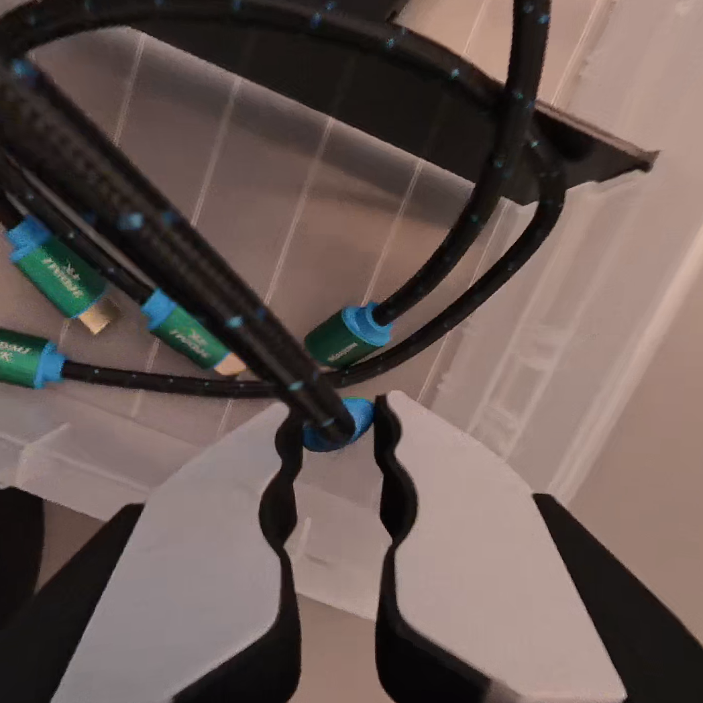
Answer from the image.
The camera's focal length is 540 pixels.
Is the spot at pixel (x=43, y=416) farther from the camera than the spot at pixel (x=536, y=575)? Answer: Yes
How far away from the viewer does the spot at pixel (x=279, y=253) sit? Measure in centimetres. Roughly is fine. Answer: Roughly 21 centimetres.
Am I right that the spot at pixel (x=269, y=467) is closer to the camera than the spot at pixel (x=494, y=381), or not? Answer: Yes
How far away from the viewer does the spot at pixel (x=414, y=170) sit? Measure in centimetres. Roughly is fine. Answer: About 21 centimetres.
